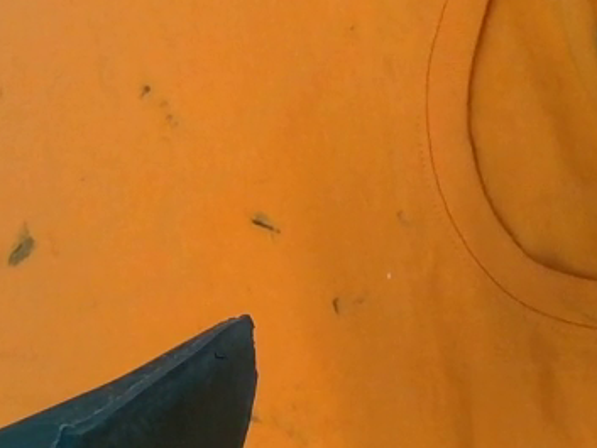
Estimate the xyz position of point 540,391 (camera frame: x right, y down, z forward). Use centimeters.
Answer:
(8.1, 5.6, 23.3)

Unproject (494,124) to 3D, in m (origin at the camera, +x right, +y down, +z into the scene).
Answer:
(0.069, -0.035, 0.252)

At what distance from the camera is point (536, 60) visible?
0.801 ft

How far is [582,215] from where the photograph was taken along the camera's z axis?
0.754 ft

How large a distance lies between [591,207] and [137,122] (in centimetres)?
21.2

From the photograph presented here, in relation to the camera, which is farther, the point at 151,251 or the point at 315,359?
the point at 151,251

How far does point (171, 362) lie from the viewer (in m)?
0.131

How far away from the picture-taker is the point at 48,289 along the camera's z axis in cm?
38.4

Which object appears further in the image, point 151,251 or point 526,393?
point 151,251

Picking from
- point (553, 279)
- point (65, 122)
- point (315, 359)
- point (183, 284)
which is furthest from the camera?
point (65, 122)

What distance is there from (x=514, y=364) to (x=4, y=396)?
0.272 metres

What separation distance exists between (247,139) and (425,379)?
126 millimetres

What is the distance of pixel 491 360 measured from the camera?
244mm

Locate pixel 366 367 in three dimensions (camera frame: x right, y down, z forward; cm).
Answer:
(2.6, 5.4, 27.5)

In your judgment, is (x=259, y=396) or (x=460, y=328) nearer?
(x=460, y=328)

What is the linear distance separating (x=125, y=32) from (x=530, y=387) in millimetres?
245

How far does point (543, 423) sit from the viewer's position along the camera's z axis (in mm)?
232

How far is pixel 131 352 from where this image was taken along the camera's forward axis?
0.348m

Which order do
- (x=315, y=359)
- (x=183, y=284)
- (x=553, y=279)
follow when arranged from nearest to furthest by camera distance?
1. (x=553, y=279)
2. (x=315, y=359)
3. (x=183, y=284)

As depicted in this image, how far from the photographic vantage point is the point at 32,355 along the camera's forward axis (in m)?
0.388

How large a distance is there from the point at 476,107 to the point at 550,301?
0.244 feet

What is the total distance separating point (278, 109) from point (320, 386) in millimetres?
113

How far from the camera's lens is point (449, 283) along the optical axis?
0.256 metres
